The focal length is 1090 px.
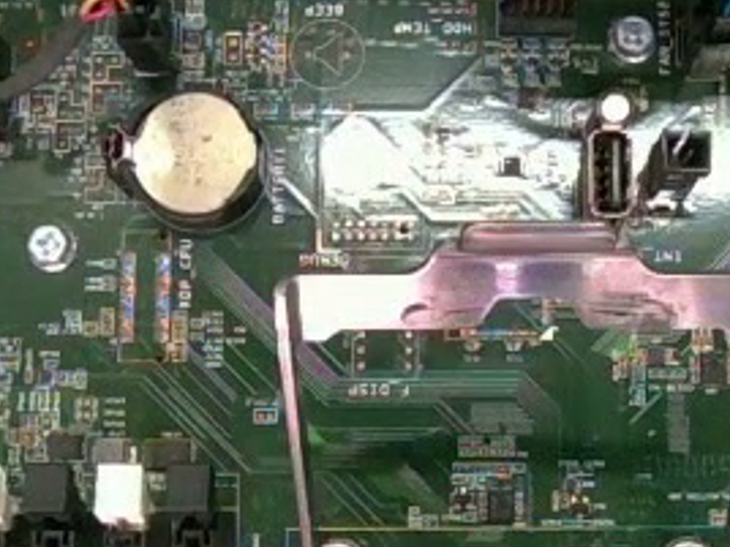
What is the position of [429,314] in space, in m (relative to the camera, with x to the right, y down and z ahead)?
(0.008, 0.005, 0.131)

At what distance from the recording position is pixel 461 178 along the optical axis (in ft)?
0.591

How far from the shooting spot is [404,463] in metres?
0.170

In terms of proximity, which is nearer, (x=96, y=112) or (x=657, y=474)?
(x=657, y=474)

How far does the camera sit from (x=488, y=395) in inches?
6.75

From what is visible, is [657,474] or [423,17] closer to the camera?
[657,474]

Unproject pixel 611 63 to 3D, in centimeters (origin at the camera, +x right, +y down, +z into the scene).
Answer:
(4.1, -3.5, 18.3)

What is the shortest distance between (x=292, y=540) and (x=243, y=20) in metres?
0.086

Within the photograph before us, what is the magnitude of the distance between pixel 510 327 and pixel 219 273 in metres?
0.048

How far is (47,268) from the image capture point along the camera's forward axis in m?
0.181

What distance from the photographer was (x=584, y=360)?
17.2 centimetres

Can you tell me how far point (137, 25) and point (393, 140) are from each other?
0.043 meters

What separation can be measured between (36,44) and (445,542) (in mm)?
106

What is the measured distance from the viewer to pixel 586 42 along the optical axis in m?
0.184

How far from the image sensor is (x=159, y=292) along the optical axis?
179mm

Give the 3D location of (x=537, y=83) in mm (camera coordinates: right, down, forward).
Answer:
(29, -31, 183)

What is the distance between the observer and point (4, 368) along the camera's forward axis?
17.8 cm

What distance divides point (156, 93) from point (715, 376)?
0.336ft

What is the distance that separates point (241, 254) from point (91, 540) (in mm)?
51

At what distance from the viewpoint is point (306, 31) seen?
188 millimetres
